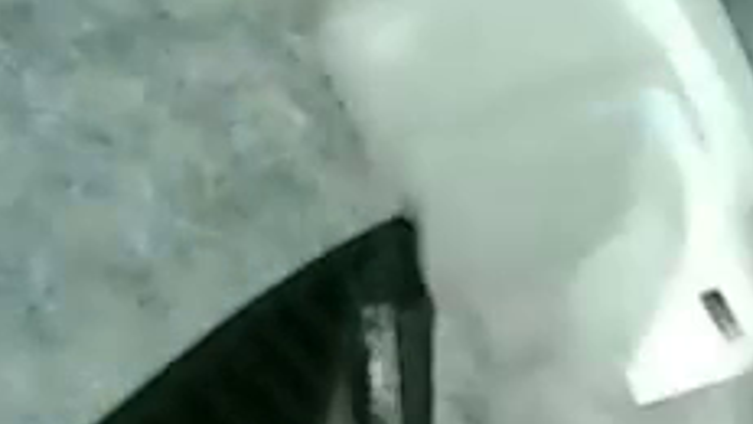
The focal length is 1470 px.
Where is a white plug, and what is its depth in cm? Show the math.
Position in the image: (539, 63)
Endpoints: (399, 189), (729, 24)
Size in the image = √((729 - 399)² + (189 - 24)²) = 369 px
Physical size ≈ 2.9 cm
Depth = focal length × physical size / size in the image = 1470 × 2.9 / 369 = 11.6 cm
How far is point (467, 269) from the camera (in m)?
0.11
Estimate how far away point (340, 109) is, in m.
0.14
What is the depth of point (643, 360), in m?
0.12
